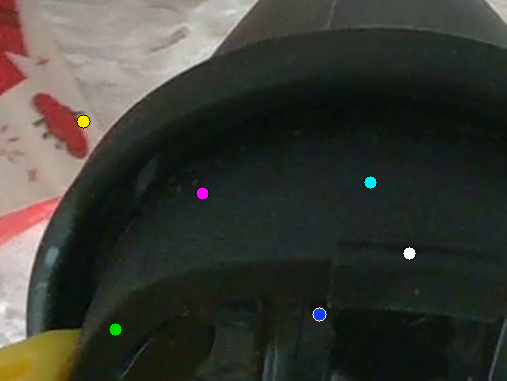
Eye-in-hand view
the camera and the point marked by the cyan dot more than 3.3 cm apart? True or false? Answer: true
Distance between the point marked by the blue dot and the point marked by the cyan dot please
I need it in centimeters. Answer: 1.5 cm
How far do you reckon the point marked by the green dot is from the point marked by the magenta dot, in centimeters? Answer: 1.6 cm
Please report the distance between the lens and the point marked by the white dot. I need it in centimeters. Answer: 6.8 cm
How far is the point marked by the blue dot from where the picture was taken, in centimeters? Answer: 7.8 cm
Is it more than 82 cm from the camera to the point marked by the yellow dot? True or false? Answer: false
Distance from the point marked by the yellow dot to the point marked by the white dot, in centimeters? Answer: 34.6 cm
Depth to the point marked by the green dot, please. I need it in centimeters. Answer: 7.8 cm
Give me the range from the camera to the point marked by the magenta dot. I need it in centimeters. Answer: 8.1 cm
